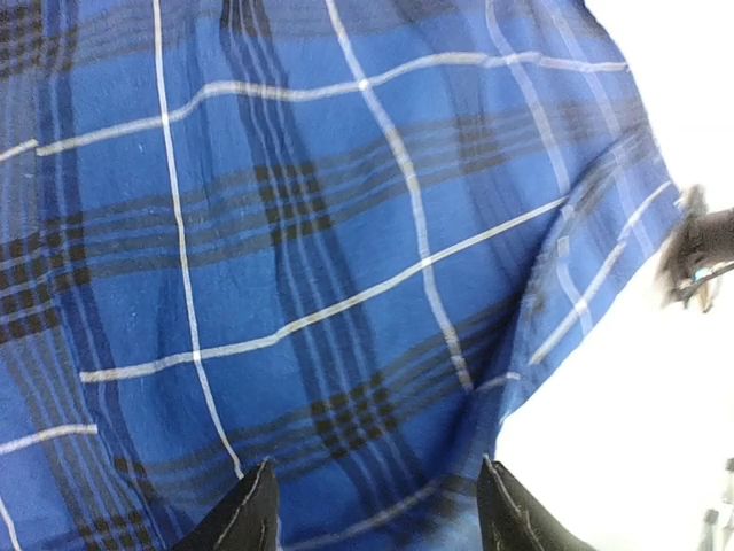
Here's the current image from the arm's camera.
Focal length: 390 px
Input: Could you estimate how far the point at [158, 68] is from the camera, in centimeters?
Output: 14.1 cm
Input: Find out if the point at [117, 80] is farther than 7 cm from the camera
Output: Yes
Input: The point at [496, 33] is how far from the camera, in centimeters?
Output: 22.8 cm
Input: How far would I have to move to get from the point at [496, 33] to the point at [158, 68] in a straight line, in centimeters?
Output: 22.0 cm
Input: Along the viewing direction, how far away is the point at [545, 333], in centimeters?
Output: 21.3 cm
